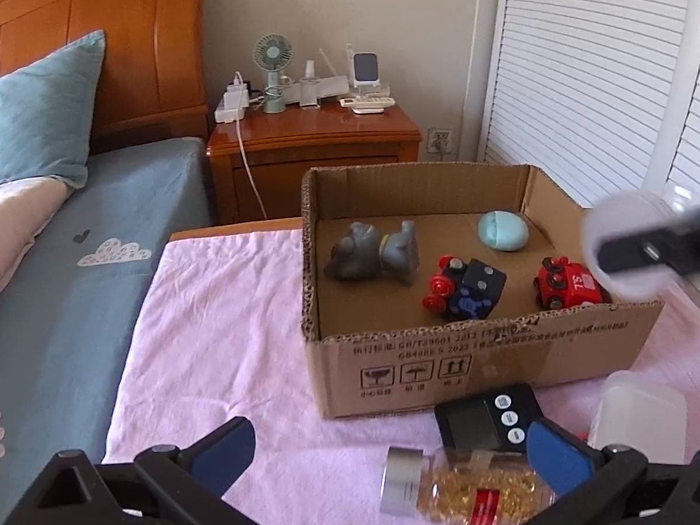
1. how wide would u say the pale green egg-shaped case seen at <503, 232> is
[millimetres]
roughly 52 mm
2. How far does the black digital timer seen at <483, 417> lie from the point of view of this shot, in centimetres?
roughly 27.4 cm
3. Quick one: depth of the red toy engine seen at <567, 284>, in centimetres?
roughly 33.2 cm
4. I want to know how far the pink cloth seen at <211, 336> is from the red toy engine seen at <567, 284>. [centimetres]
roughly 29.4 cm
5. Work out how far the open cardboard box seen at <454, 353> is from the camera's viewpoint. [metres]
roughly 0.255 m
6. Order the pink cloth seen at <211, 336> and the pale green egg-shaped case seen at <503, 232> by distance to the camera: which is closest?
the pink cloth
